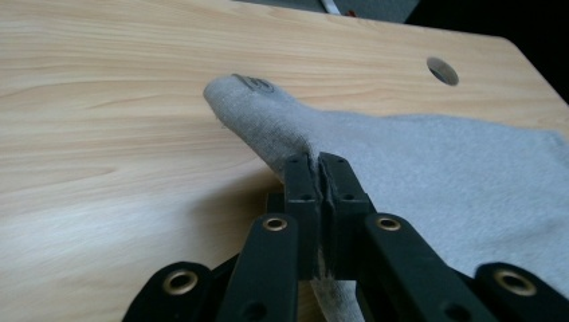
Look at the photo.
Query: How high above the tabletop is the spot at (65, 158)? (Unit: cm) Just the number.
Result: 0.0
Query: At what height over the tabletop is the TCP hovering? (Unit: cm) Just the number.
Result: 8.5
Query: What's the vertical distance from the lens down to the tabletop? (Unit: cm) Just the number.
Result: 17.7
